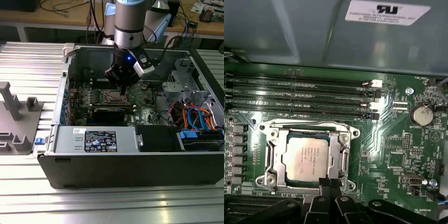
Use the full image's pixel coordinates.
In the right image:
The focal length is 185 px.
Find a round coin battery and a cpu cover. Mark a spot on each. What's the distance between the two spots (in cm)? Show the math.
Round coin battery: at (421, 114), depth ≈ 18.3 cm
Cpu cover: at (274, 156), depth ≈ 18.1 cm
Difference across the image ≈ 15.2 cm
Depth difference = 18.3 − 18.1 = 0.2 cm
Distance = √(difference across the image² + depth difference²) = √(15.2² + 0.2²) = 15.2 cm
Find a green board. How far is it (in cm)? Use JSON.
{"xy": [393, 154], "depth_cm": 19.1}
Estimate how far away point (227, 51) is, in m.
0.156
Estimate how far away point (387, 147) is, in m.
0.191
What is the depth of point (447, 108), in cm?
17.4
